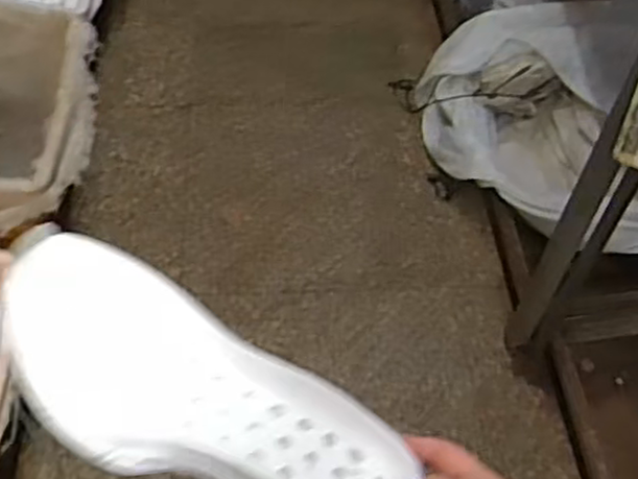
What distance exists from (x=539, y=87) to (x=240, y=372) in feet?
5.339

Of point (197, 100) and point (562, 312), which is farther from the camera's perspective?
point (197, 100)

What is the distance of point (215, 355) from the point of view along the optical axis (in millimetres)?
479

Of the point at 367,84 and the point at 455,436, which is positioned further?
the point at 367,84

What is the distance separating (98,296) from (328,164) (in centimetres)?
153.8

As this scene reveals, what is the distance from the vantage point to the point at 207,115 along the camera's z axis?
205.2cm

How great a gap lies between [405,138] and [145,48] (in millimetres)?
809

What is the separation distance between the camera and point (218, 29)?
2.330m

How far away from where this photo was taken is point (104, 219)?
1.793 m

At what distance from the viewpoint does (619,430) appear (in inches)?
63.63

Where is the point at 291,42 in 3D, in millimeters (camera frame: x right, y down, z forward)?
(-87, -628, 2350)

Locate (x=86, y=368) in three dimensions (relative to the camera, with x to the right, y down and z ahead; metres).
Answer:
(-0.136, 0.074, 0.447)

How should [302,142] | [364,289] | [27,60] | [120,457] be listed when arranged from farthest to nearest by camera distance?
[302,142] > [364,289] > [27,60] > [120,457]

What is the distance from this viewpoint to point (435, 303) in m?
1.760

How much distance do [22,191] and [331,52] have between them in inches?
51.65

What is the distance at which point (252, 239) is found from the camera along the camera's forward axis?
5.907 feet

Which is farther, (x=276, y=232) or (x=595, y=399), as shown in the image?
(x=276, y=232)

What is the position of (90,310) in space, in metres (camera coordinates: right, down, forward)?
(-0.140, 0.042, 0.465)

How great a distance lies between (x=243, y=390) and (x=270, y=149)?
1561mm

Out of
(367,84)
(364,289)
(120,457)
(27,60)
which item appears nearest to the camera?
(120,457)

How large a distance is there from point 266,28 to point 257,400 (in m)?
2.054

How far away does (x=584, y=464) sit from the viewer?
148.7 centimetres

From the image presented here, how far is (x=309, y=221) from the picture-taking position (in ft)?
6.053
